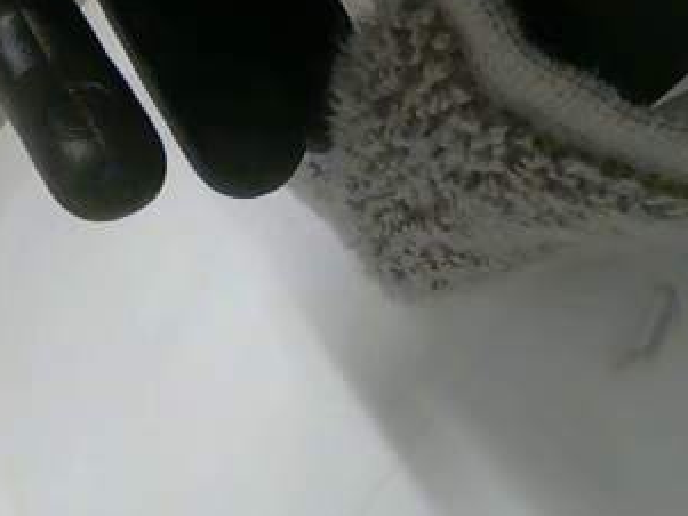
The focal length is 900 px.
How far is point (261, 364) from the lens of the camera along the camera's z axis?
246 mm

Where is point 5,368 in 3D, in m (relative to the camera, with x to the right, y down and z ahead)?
(-0.153, 0.050, 0.408)

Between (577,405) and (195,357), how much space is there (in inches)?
5.58

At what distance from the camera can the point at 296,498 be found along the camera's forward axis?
0.211 metres

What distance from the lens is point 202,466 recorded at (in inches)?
9.72

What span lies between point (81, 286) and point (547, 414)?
0.846ft

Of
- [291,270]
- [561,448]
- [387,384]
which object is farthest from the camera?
[291,270]

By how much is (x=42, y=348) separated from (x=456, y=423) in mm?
249

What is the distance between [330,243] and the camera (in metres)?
0.246

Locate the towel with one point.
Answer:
(526, 154)

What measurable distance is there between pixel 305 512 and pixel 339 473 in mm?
13

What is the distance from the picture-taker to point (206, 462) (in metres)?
0.246

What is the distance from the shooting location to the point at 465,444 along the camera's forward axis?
0.586ft

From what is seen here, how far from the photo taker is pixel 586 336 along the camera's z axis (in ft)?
0.550

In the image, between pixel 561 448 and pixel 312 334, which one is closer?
pixel 561 448

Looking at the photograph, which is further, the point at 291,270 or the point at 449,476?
the point at 291,270

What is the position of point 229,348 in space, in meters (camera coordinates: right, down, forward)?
(-0.033, 0.026, 0.262)

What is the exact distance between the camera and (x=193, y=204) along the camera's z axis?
0.324m
